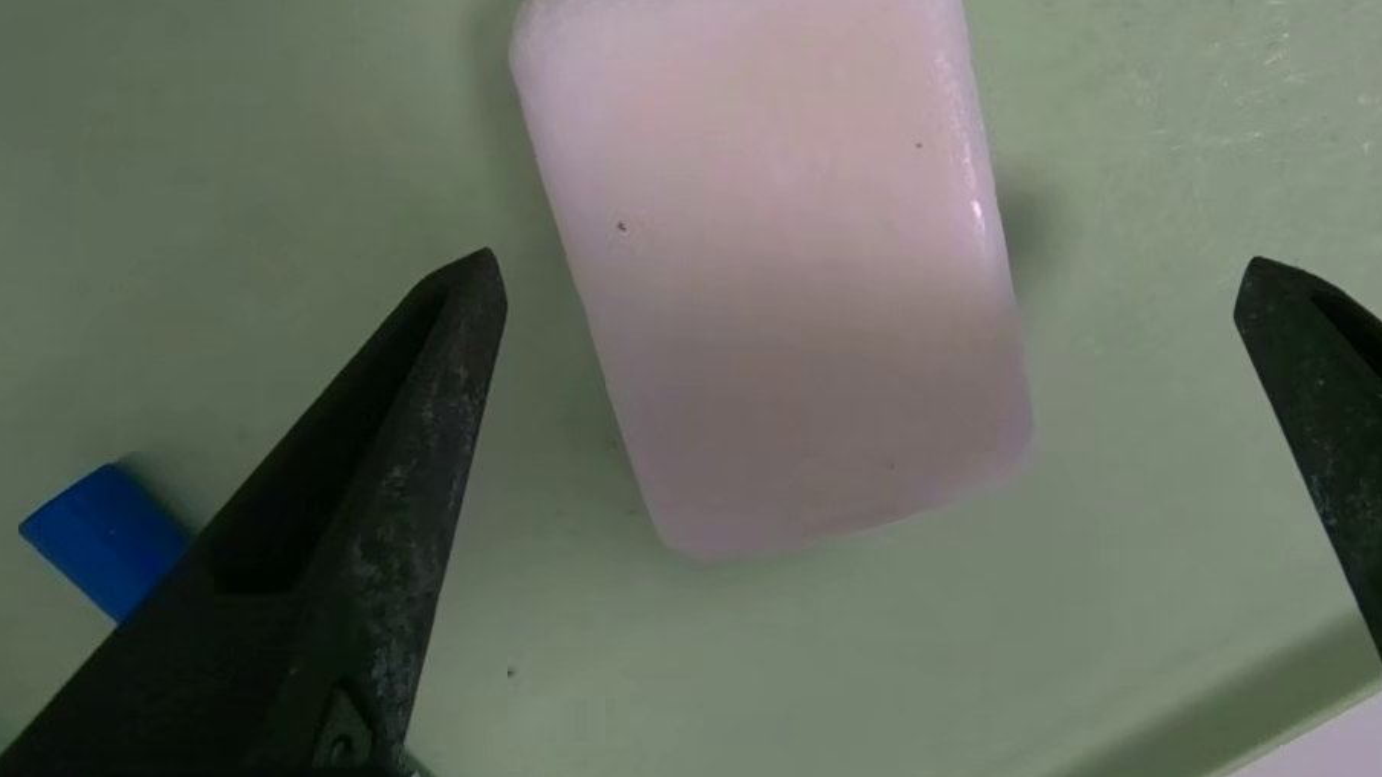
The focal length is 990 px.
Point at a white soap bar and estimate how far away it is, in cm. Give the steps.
Pixel: (743, 69)
Edges: (578, 288), (992, 186)
Size in pixels = √((992 − 578)² + (288 − 186)²) = 426 px
Actual size ≈ 5.8 cm
Distance from the camera = focal length × actual size ÷ size in pixels = 990 × 5.8 ÷ 426 = 13.5 cm
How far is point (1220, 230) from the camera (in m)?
0.162
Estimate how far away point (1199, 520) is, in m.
0.176
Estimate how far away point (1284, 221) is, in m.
0.161
